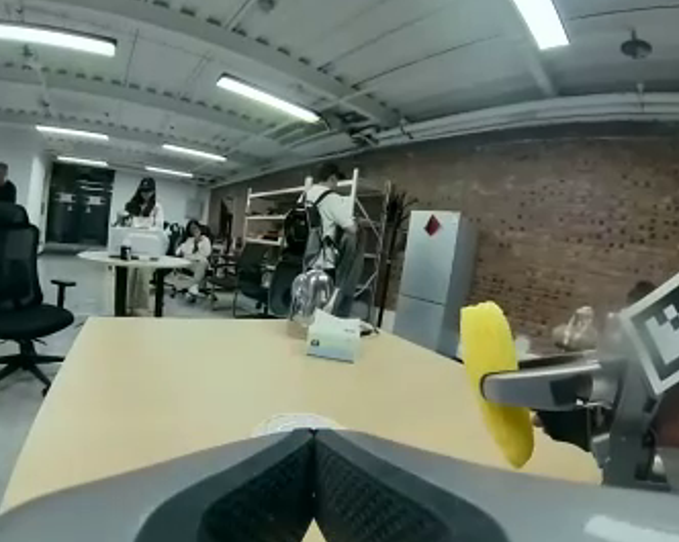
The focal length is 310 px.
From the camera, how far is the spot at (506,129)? 9.5 ft.
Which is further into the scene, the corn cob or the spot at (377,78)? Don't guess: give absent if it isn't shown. The spot at (377,78).
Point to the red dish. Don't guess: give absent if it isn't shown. absent
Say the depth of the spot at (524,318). 9.0 ft.
